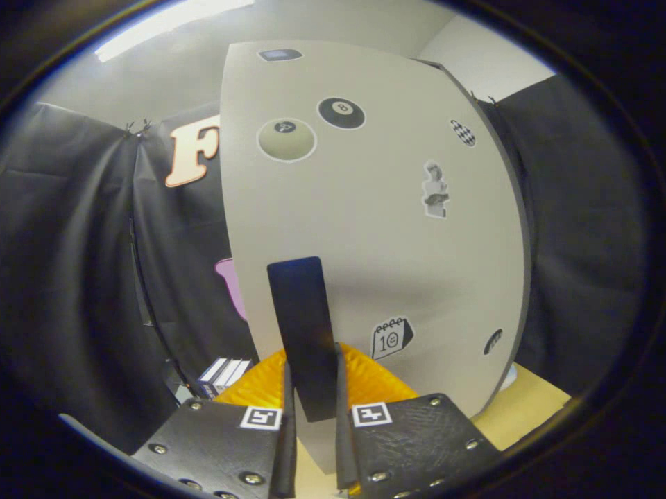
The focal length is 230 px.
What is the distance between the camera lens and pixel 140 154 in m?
0.622

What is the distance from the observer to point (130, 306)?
0.545 metres

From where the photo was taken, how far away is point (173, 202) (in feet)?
2.129

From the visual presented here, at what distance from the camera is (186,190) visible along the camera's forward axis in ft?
2.139

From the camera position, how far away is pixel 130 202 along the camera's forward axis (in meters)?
0.599

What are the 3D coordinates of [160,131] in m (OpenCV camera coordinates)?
(-0.719, -0.601, 0.627)

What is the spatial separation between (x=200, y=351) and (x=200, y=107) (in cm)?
113.3

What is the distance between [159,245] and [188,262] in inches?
5.69

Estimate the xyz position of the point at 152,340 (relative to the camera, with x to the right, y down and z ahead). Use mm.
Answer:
(-684, 395, 593)

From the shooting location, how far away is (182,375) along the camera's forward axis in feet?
2.046

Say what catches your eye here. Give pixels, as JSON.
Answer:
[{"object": "small calendar sticker", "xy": [393, 338]}, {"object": "pale cabinet door", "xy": [373, 229]}, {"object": "black cloth wall", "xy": [75, 263]}, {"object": "eight-ball sticker", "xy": [342, 112]}]

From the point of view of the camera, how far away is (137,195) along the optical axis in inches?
24.34

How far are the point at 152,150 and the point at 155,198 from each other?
0.268m

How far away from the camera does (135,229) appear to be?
612 millimetres

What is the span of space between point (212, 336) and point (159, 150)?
2.830 ft
